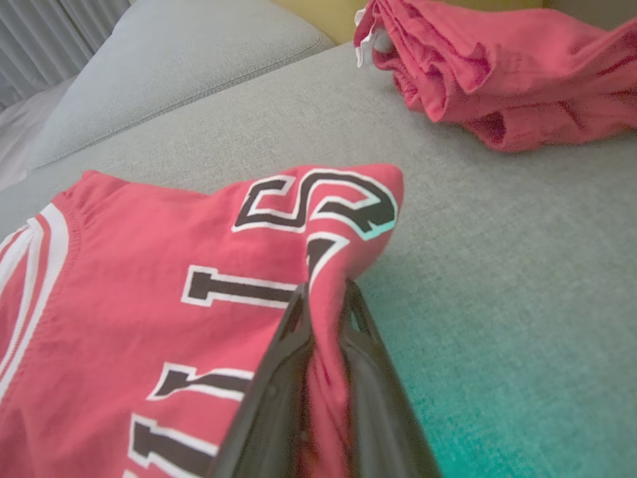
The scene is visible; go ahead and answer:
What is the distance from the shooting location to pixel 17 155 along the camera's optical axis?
5.923 feet

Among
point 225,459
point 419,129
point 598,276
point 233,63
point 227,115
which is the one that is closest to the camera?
point 225,459

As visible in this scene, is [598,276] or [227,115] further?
[227,115]

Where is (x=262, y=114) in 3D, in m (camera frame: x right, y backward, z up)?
(-0.043, -0.262, 0.096)

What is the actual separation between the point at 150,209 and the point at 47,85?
153.77 inches

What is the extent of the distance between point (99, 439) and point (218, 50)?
1.937ft

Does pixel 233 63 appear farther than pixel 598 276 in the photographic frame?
Yes

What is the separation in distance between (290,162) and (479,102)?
0.346ft

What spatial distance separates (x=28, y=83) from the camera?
2.902 metres

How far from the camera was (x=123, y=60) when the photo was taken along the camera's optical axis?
2.226 feet

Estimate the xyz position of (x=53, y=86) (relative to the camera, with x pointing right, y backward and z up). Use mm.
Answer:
(-2340, -2938, 1346)

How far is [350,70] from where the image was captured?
0.289 m

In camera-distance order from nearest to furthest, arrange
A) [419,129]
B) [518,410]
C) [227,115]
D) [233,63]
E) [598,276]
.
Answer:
[518,410] < [598,276] < [419,129] < [227,115] < [233,63]

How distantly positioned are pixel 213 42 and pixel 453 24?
20.94 inches

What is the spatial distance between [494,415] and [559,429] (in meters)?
0.018

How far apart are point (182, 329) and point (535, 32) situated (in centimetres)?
19.8

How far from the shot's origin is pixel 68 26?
9.101 ft

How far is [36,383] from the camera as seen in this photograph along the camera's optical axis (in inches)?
4.03

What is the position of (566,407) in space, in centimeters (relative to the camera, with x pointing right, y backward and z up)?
(7.5, -9.2, -5.1)

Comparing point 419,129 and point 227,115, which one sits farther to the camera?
point 227,115

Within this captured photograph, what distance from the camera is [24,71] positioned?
2852mm

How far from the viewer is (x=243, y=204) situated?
12.0 cm

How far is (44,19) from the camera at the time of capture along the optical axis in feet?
8.848
